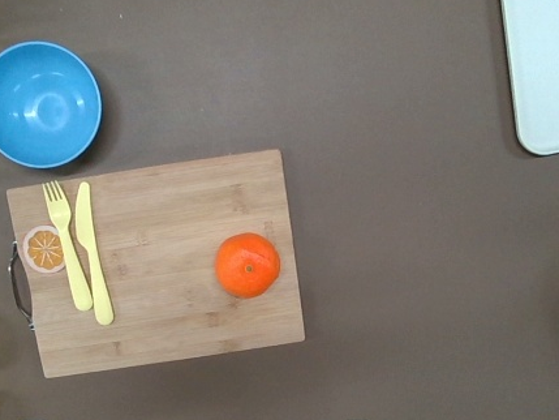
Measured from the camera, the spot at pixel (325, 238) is 63.3 centimetres away.
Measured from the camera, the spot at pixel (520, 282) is 66.7 centimetres away.
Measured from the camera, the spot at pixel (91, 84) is 54.6 centimetres away.
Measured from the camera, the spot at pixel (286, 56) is 61.4 centimetres away.
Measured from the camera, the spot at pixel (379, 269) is 64.4 centimetres away.
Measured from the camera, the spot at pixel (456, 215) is 65.1 centimetres away.
